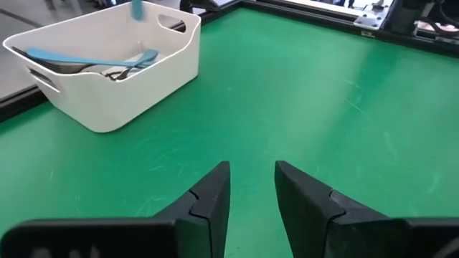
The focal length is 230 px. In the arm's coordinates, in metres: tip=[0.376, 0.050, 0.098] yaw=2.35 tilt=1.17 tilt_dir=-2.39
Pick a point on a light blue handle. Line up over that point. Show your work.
Light blue handle: at (39, 54)
Where the gripper would land: (238, 252)
Offset right in the picture ≈ -0.232 m
Offset up in the picture ≈ 0.190 m
Picture right, in the arm's axes = (cos(yaw), sin(yaw)) = (cos(2.35), sin(2.35)) = (-0.703, 0.711)
Picture up, in the arm's axes = (-sin(yaw), cos(yaw)) = (-0.711, -0.703)
Move = offset right * picture right + offset up * picture up = -0.232 * (-0.703, 0.711) + 0.190 * (-0.711, -0.703) = (0.028, -0.299) m
New position = tip + move = (0.376, 0.050) + (0.028, -0.299) = (0.404, -0.249) m
Distance to move = sqrt(0.028^2 + (-0.299)^2) = 0.300 m
Lined up before the move (within 0.02 m)? 0.300 >= 0.02, so no
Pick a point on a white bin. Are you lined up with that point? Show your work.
White bin: at (102, 102)
Where the gripper would land: (238, 252)
Offset right in the picture ≈ -0.142 m
Offset up in the picture ≈ 0.129 m
Picture right, in the arm's axes = (cos(yaw), sin(yaw)) = (cos(2.35), sin(2.35)) = (-0.703, 0.711)
Picture up, in the arm's axes = (-sin(yaw), cos(yaw)) = (-0.711, -0.703)
Move = offset right * picture right + offset up * picture up = -0.142 * (-0.703, 0.711) + 0.129 * (-0.711, -0.703) = (0.008, -0.192) m
New position = tip + move = (0.376, 0.050) + (0.008, -0.192) = (0.384, -0.142) m
Distance to move = sqrt(0.008^2 + (-0.192)^2) = 0.192 m
Lined up (within 0.02 m)? 0.192 >= 0.02, so no
